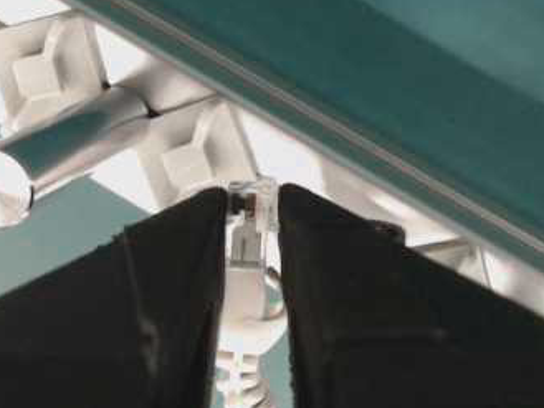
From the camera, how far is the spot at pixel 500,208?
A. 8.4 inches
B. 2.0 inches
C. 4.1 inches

A

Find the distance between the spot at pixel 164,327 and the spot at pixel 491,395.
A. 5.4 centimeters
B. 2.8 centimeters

B

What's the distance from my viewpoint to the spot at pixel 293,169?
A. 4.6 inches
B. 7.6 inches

B

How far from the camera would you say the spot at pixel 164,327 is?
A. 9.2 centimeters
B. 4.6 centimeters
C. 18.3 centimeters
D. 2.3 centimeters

A

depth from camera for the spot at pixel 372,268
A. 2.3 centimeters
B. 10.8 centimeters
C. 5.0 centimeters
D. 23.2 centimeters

B

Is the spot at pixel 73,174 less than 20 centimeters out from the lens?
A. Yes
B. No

A

